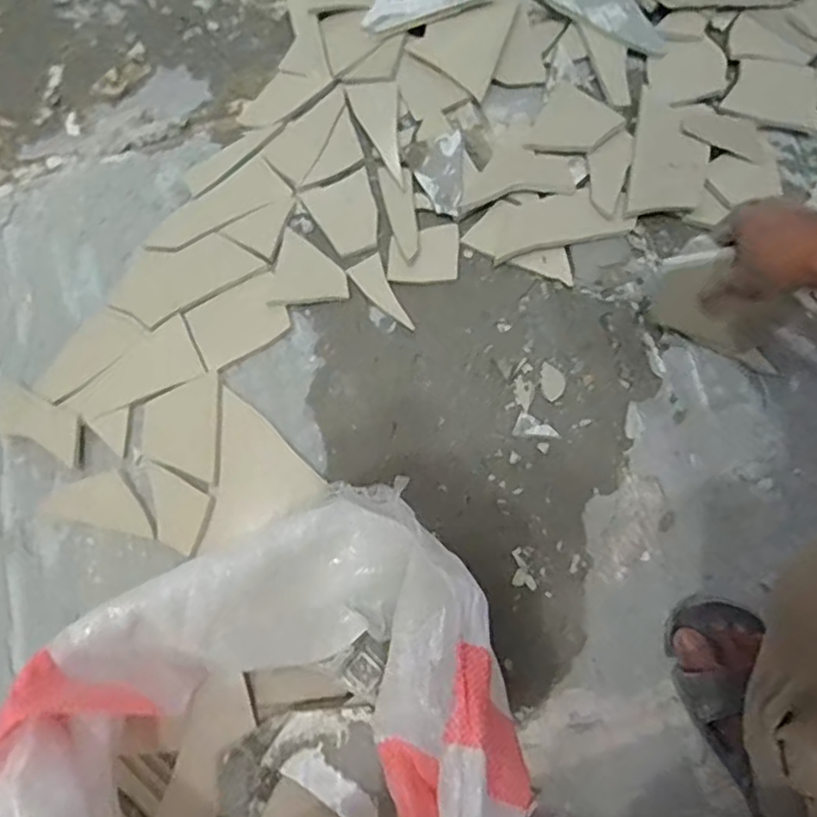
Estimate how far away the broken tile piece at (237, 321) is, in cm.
75.8
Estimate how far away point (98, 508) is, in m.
0.697
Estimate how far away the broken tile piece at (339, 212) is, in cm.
79.5
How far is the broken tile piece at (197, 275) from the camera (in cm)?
77.8
